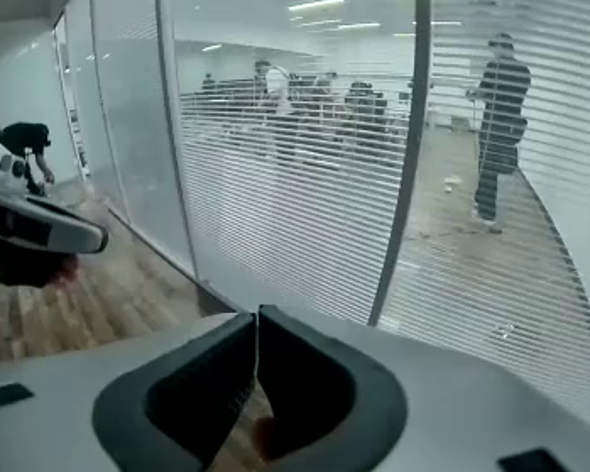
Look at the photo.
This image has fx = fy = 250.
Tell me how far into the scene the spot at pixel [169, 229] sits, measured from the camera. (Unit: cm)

170.6 cm

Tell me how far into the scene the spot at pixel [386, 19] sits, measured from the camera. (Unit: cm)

47.3 cm

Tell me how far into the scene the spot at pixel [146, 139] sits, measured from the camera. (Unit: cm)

134.5 cm

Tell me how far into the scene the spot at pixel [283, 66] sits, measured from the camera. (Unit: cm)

67.5 cm

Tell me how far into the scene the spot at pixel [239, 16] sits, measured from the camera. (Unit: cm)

63.9 cm

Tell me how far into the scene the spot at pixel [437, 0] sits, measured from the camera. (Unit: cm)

40.3 cm

